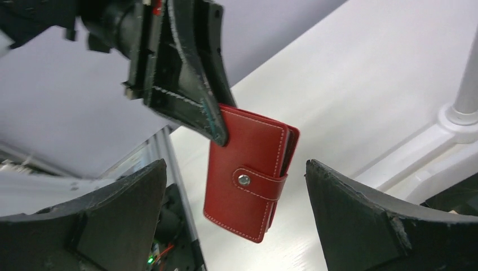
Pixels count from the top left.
**Question:** How far must the jaws travel forward to reach the level of the red cover located at (249,163)? Use centimetres.
**Answer:** Depth-wise, along the approach, the red cover located at (249,163) lies in front of the fingers by 2.4 centimeters.

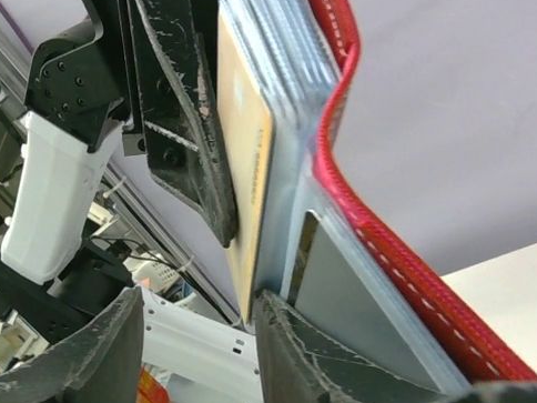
**Question:** How far must the jaws travel forward to reach the level of the tan card located at (246,101)? Use centimetres.
**Answer:** Depth-wise, along the approach, the tan card located at (246,101) lies in front of the fingers by 1.7 centimeters.

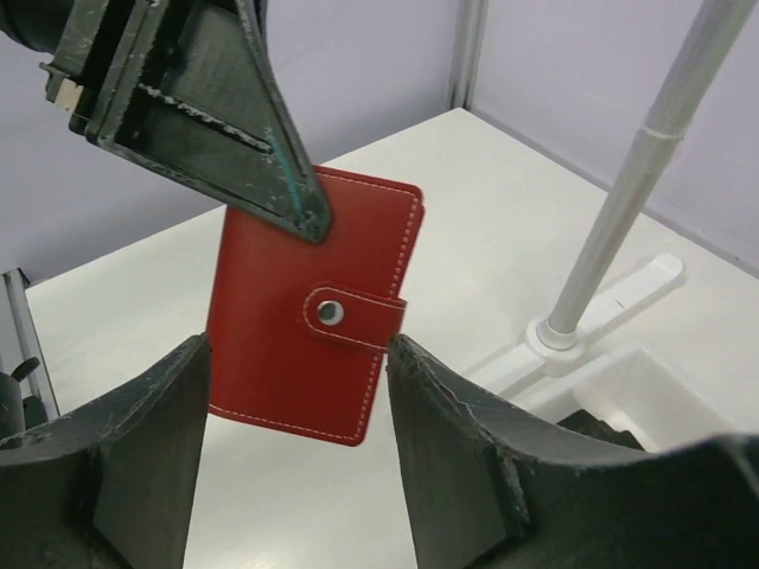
**Question:** How far must the jaws travel forward to reach the level of the red cover located at (297,366)? Use centimetres.
**Answer:** Depth-wise, along the approach, the red cover located at (297,366) lies in front of the fingers by 2.0 centimeters.

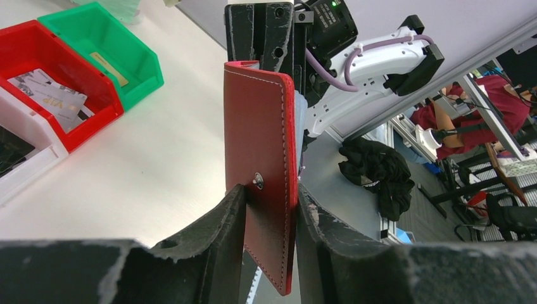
**Question:** How far must the jaws travel forward to reach the level of the red cover located at (258,90)? Use centimetres.
**Answer:** Depth-wise, along the approach, the red cover located at (258,90) lies in front of the fingers by 2.0 centimeters.

